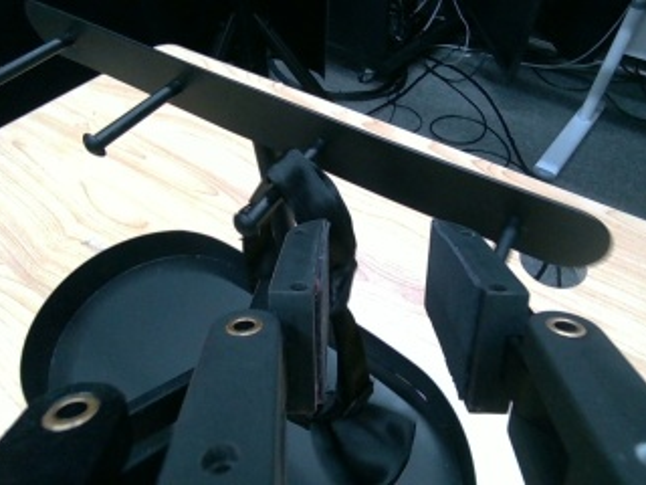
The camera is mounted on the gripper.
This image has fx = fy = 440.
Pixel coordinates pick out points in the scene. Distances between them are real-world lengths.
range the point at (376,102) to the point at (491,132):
0.43 meters
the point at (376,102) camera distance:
1.60 meters
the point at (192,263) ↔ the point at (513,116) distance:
1.47 meters
